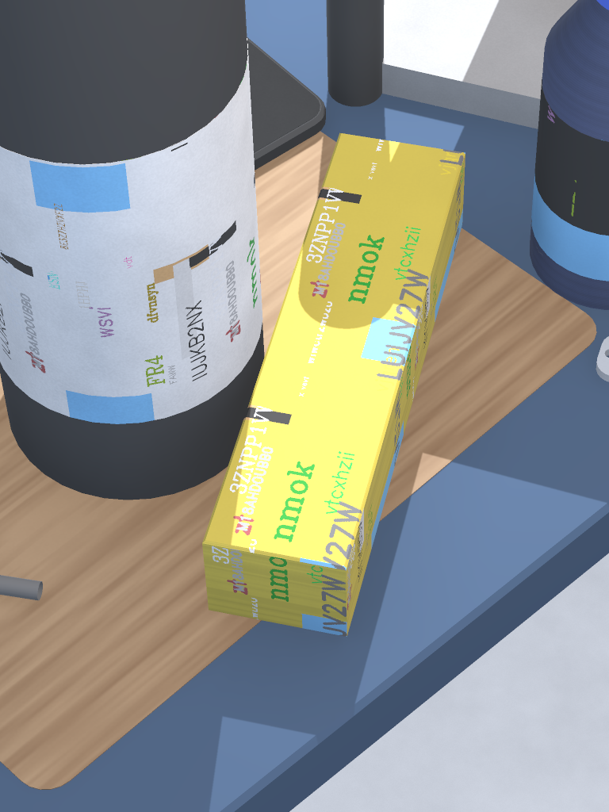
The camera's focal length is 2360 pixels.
How far does the box near <336, 388> sit from the point at <194, 162>?
=> 11.4 centimeters
How much distance separates the camera from the box near <336, 388>?
=> 75.3 centimeters
Based on this photo, what's the distance between the point at <360, 664> and the point at <319, 294>?
=> 12.6 centimeters
I want to know how far the point at <360, 664> is from the camera.
=> 73.3 centimeters
